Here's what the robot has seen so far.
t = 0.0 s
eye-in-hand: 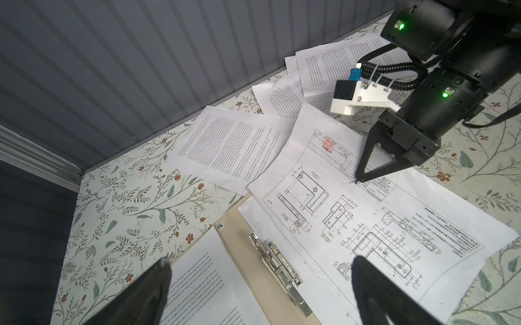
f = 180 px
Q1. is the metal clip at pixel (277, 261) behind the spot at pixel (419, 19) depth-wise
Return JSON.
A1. {"value": true}

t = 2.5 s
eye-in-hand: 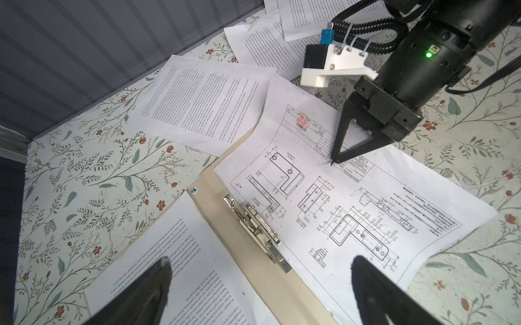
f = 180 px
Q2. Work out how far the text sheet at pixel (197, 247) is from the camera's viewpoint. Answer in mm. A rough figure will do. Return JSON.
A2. {"value_mm": 283}

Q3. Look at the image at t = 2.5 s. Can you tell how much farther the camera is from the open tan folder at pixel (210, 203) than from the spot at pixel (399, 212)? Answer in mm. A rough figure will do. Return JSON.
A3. {"value_mm": 55}

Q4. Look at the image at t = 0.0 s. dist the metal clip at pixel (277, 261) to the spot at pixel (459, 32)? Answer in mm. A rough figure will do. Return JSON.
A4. {"value_mm": 332}

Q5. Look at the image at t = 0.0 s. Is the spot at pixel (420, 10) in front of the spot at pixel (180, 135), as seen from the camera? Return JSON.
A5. {"value": true}

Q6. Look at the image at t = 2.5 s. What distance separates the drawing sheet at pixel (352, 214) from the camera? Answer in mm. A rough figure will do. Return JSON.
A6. {"value_mm": 260}

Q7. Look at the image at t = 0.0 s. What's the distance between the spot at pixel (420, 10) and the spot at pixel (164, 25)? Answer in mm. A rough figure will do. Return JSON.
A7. {"value_mm": 474}

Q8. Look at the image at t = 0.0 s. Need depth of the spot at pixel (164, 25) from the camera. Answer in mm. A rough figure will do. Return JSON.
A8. {"value_mm": 418}

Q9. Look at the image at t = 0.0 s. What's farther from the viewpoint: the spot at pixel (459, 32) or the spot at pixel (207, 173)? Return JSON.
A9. {"value": "spot at pixel (207, 173)"}

